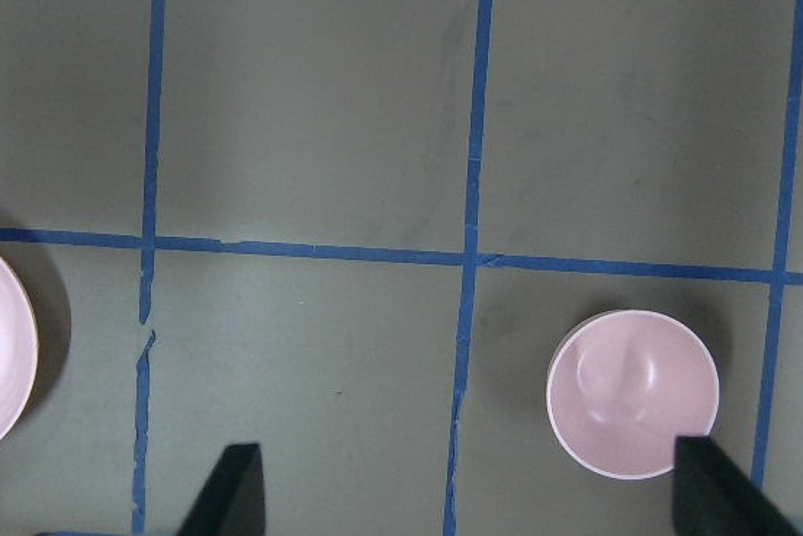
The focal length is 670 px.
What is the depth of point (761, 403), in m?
0.520
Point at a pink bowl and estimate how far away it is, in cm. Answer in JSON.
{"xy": [632, 378], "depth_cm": 51.7}
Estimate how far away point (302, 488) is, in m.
0.523
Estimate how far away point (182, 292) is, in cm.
51.4
